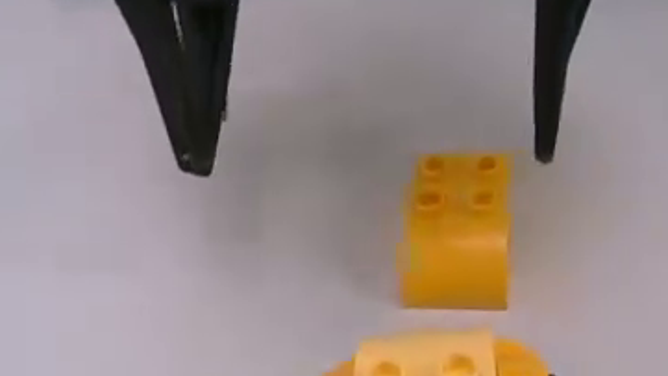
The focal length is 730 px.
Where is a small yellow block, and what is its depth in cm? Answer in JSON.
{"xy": [454, 252], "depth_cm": 21.3}
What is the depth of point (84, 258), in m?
0.257
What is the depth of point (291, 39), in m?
0.345
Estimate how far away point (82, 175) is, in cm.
29.1
